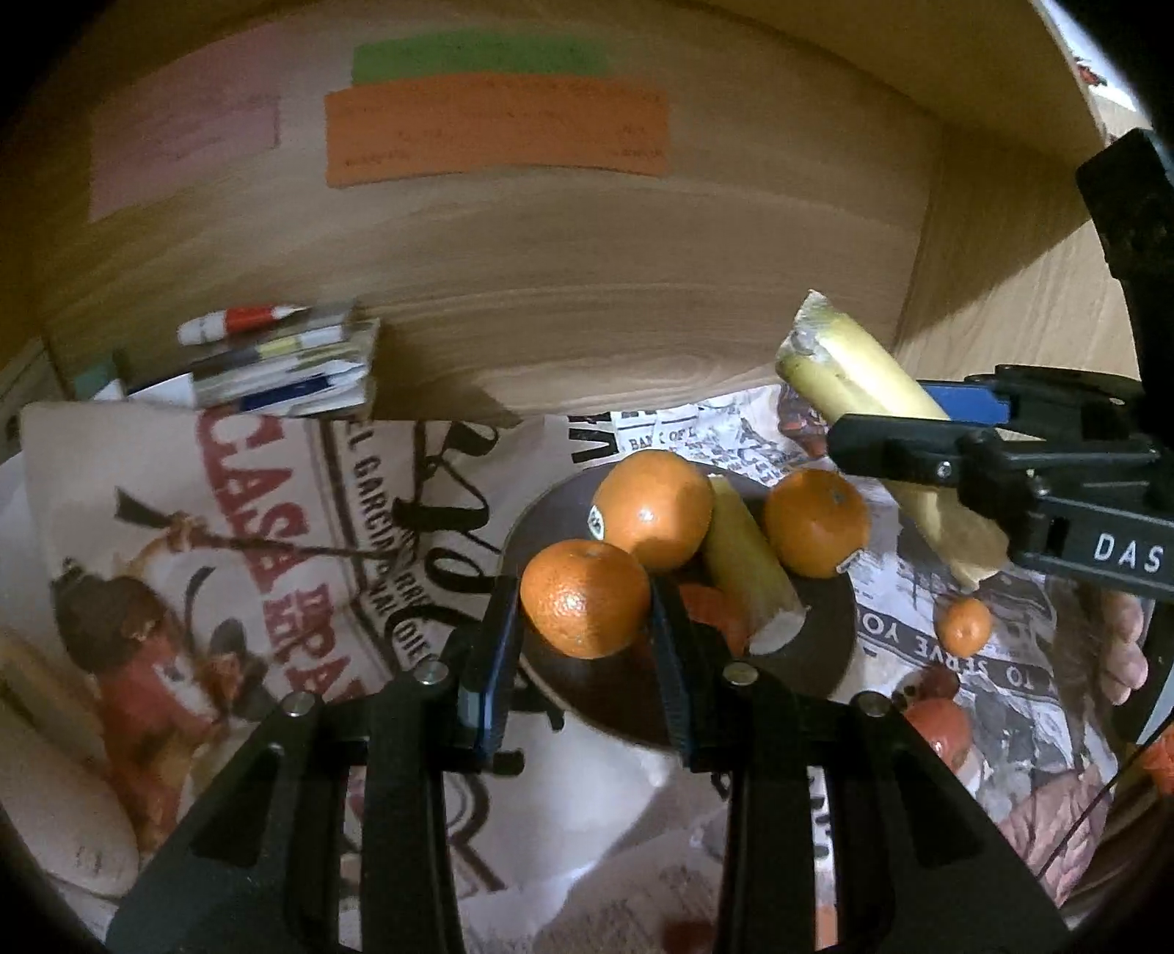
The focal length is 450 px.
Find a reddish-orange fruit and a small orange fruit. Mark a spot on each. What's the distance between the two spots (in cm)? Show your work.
Reddish-orange fruit: at (654, 505), depth ≈ 21.0 cm
Small orange fruit: at (585, 591), depth ≈ 10.2 cm
Difference in the image plane ≈ 3.4 cm
Depth difference = 21.0 - 10.2 = 10.8 cm
Straight-line distance = √(difference in the image plane² + depth difference²) = √(3.4² + 10.8²) = 11.3 cm
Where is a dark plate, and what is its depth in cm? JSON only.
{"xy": [613, 693], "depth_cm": 18.1}
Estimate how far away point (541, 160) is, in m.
0.218
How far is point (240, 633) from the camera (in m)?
0.163
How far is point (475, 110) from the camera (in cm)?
18.6
